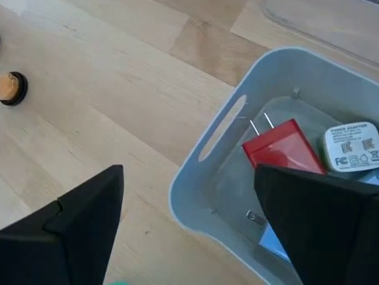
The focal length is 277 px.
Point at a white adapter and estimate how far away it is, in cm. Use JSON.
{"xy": [352, 145], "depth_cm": 18.7}
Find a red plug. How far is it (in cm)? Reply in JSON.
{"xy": [283, 148], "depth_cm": 21.2}
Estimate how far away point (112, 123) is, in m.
0.306
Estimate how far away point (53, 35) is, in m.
0.361
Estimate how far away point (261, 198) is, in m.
0.103
